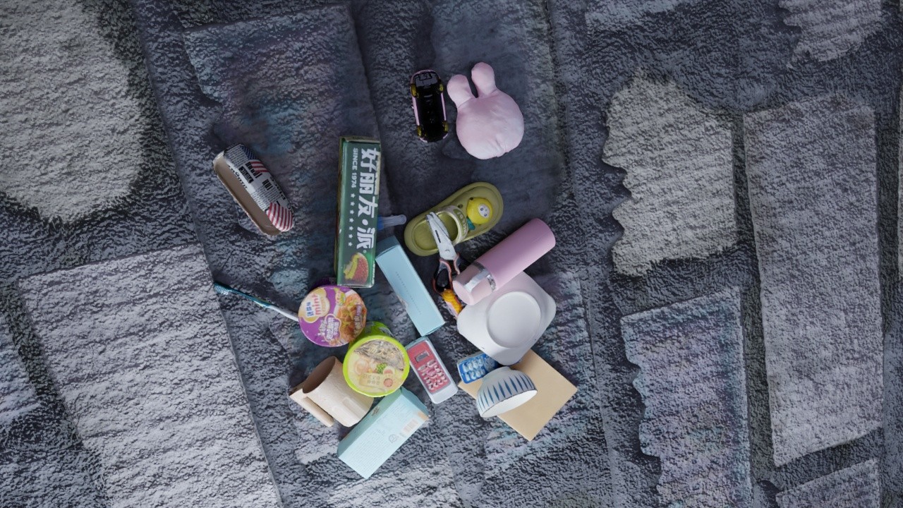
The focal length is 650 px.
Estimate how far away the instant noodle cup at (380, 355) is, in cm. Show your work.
Edge pixels: (376, 321), (376, 397)
Actual size: about 13.3 cm
Size in pixels = 397 - 321 = 76 px
Depth = focal length * actual size / size in pixels = 650 * 13.3 / 76 = 113.8 cm
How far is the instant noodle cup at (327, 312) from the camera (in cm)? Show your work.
Edge pixels: (297, 315), (367, 315)
Actual size: about 12.0 cm
Size in pixels = 367 - 297 = 70 px
Depth = focal length * actual size / size in pixels = 650 * 12.0 / 70 = 111.4 cm
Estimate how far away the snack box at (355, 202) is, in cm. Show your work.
Edge pixels: (361, 136), (354, 287)
Actual size: about 25.2 cm
Size in pixels = sqrt((361 - 354)^2 + (287 - 136)^2) = 151 px
Depth = focal length * actual size / size in pixels = 650 * 25.2 / 151 = 108.5 cm
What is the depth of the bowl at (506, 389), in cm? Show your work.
Edge pixels: (476, 407), (531, 379)
Actual size: about 11.5 cm
Size in pixels = sqrt((531 - 476)^2 + (407 - 379)^2) = 62 px
Depth = focal length * actual size / size in pixels = 650 * 11.5 / 62 = 120.6 cm
